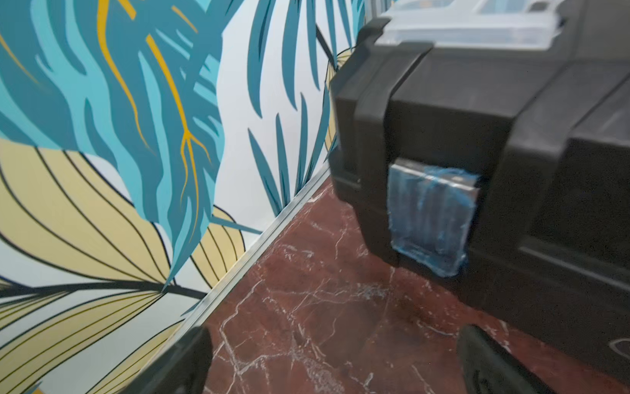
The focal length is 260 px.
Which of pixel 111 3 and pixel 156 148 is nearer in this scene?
pixel 111 3

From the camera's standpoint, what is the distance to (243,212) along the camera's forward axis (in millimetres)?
338

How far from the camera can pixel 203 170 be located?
0.281 meters

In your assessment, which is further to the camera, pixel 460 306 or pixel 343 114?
pixel 460 306

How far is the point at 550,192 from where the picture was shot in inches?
3.81

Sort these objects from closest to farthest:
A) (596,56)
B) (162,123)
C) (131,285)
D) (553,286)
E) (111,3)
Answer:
(596,56)
(553,286)
(111,3)
(162,123)
(131,285)

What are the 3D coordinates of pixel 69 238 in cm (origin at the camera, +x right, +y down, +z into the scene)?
(-19.1, 3.0, 21.7)

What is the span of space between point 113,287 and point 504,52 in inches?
13.09

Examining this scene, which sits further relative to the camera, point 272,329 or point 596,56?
point 272,329

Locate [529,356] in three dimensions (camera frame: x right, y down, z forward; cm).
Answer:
(15.4, 10.6, 17.5)

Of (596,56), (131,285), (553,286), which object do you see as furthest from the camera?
(131,285)

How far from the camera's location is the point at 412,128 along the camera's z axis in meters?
0.121

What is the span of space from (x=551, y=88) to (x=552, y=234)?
0.195 feet

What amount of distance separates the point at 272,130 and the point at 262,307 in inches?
7.74

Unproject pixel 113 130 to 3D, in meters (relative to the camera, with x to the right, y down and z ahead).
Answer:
(-0.159, -0.049, 0.214)

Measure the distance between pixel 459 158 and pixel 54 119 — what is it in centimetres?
25.8

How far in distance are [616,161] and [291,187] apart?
0.345m

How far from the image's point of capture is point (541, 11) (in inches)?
4.31

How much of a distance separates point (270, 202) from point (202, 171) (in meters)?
0.110

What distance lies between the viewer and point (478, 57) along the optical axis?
10.3 centimetres

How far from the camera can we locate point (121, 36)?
19.9 cm

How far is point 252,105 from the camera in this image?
300 millimetres

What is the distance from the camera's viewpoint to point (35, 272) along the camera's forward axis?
0.208 meters
